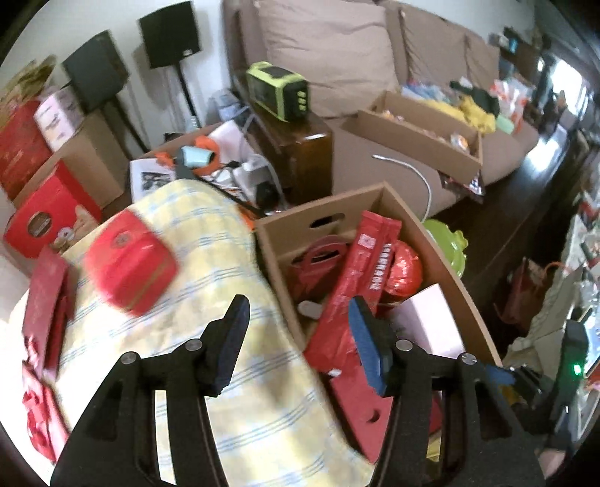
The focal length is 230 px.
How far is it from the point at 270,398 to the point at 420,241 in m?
0.31

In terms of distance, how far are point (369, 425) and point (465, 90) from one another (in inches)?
48.18

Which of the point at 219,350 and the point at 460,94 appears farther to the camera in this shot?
the point at 460,94

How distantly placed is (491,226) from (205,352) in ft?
4.40

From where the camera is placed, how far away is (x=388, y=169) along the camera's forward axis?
0.53m

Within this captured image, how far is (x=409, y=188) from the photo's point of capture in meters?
0.51

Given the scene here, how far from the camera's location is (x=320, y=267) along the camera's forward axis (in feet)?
1.06

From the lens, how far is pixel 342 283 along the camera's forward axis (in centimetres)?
28.9

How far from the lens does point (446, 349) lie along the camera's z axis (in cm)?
19.9

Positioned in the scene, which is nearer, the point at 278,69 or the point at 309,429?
the point at 309,429

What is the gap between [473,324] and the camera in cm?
24.3

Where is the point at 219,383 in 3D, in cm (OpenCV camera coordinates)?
(-2.6, 4.6, 6.3)

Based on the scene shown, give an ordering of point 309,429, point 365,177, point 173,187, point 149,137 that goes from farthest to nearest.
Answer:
point 149,137
point 365,177
point 173,187
point 309,429

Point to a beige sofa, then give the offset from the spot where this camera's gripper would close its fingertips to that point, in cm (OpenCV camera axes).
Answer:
(337,56), offset (12.9, -62.9, 42.3)

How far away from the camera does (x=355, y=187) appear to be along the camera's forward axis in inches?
19.89

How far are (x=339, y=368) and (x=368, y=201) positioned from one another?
289 mm

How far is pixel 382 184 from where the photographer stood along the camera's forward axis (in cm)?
38.6

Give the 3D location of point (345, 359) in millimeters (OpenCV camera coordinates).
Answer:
(53, 127, 225)
